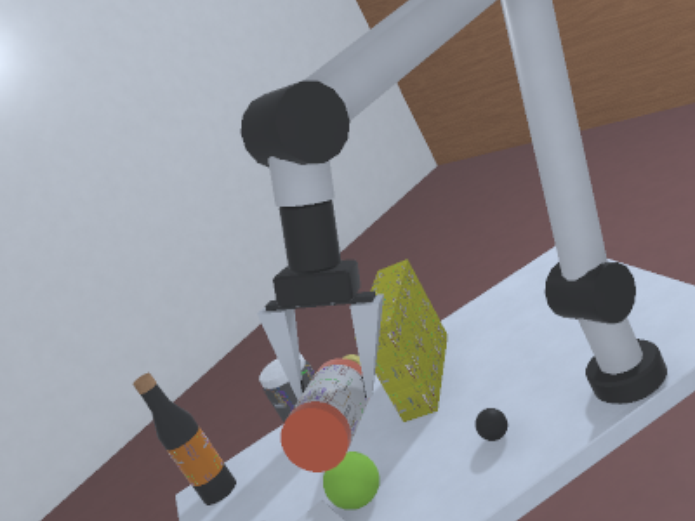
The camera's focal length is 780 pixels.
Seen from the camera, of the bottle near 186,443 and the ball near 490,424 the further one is the bottle.
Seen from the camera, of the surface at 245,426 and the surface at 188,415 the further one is the surface at 245,426.
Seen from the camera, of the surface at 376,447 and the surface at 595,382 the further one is the surface at 376,447.
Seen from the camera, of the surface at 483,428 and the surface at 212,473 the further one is the surface at 212,473.
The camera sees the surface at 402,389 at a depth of 115.4 cm.
